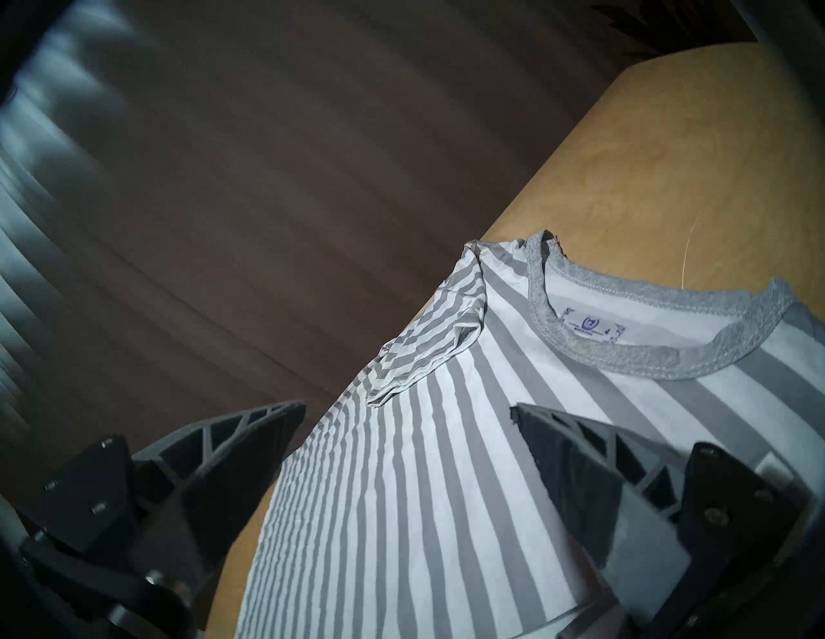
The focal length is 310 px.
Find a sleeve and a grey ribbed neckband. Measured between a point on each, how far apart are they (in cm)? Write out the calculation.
Sleeve: pixel (451, 325), depth ≈ 35.9 cm
Grey ribbed neckband: pixel (677, 362), depth ≈ 13.7 cm
Gap in the image plane ≈ 8.5 cm
Depth gap = 35.9 − 13.7 = 22.2 cm
Distance = √(gap in the image plane² + depth gap²) = √(8.5² + 22.2²) = 23.8 cm
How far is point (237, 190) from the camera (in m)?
0.87
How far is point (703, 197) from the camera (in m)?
0.17
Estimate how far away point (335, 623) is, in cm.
21.9
